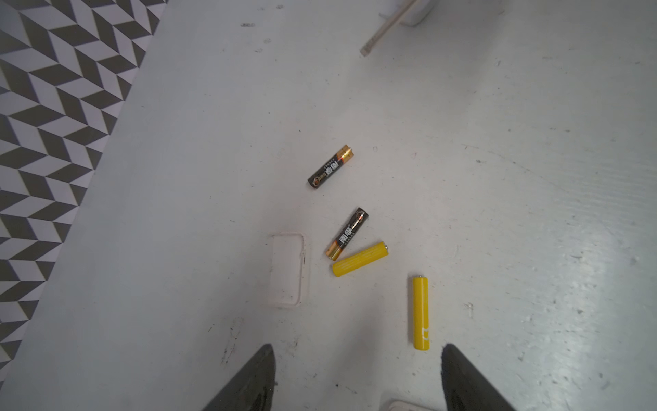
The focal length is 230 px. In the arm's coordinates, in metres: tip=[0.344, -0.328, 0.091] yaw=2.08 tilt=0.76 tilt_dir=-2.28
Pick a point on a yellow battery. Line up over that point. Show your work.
Yellow battery: at (352, 263)
Spot straight below the gripper: (382, 324)
Offset right in the image ≈ -0.019 m
Offset up in the image ≈ 0.040 m
Image right, in the arm's axes = (cos(yaw), sin(yaw)) = (cos(2.08), sin(2.08)) = (-0.487, 0.873)
Image up, in the arm's axes = (-sin(yaw), cos(yaw)) = (-0.873, -0.487)
Move = offset right · image right + offset up · image up = -0.019 · (-0.487, 0.873) + 0.040 · (-0.873, -0.487) = (-0.026, -0.036) m
Goal = tip + move = (0.344, -0.328) + (-0.026, -0.036) = (0.318, -0.364) m
Distance to move = √((-0.026)² + (-0.036)²) = 0.044 m
Lined up to begin with (within 0.02 m)? 0.044 ≥ 0.02, so no
